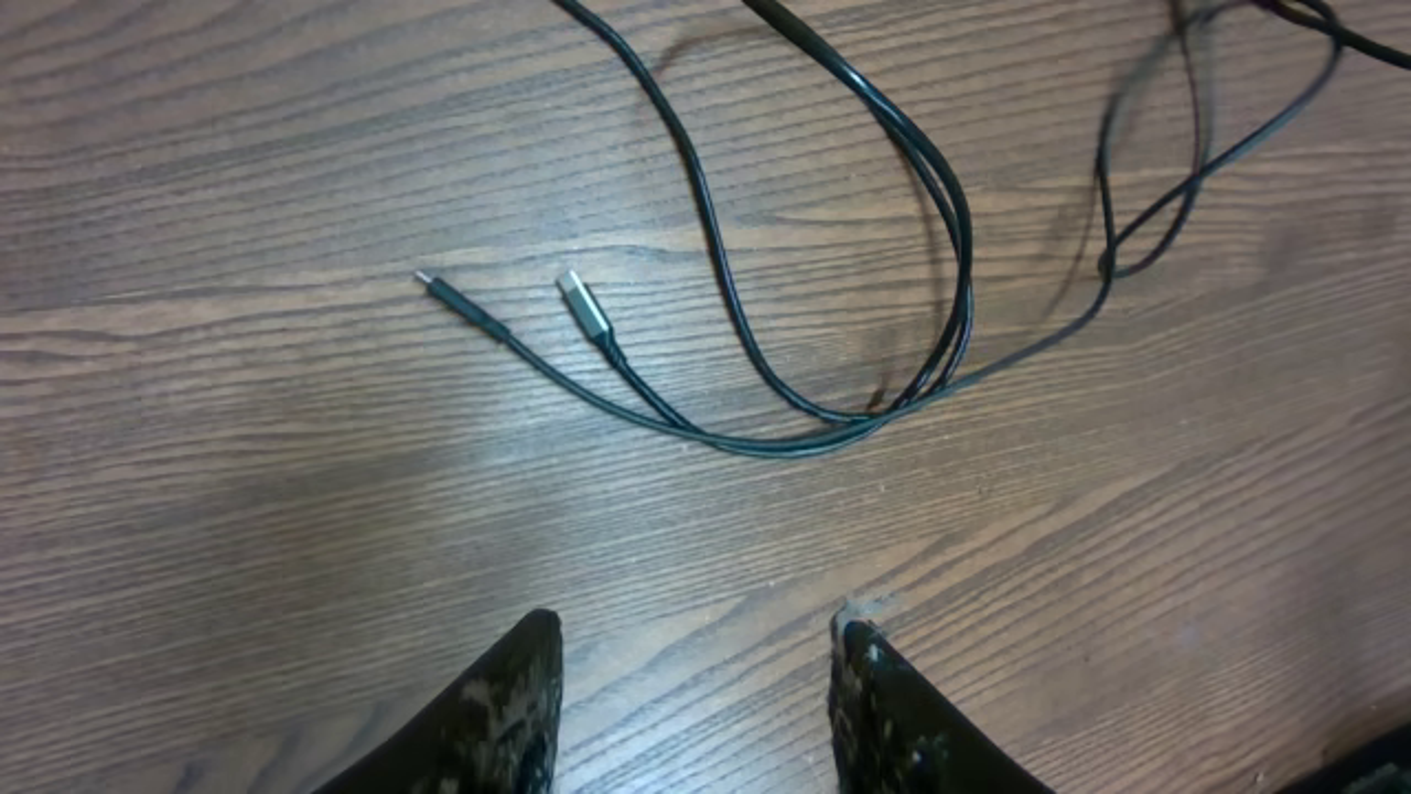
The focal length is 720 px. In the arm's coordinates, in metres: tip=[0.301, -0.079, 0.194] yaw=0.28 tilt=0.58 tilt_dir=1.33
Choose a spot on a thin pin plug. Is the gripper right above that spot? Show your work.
Thin pin plug: pixel (576, 290)
Spot straight below the gripper: (549, 498)
Error right in the image ≈ 0.010 m
Error up in the image ≈ 0.085 m
Image right, in the arm's axes = (cos(yaw), sin(yaw)) = (cos(0.28), sin(0.28)) = (0.961, 0.276)
Image up, in the arm's axes = (-sin(yaw), cos(yaw)) = (-0.276, 0.961)
Move = error right × image right + error up × image up = 0.010 × (0.961, 0.276) + 0.085 × (-0.276, 0.961) = (-0.014, 0.084) m
Goal = tip + move = (0.301, -0.079) + (-0.014, 0.084) = (0.287, 0.005) m
Length of the move = √((-0.014)² + 0.084²) = 0.085 m
Lined up (within 0.02 m)? 0.085 ≥ 0.02, so no
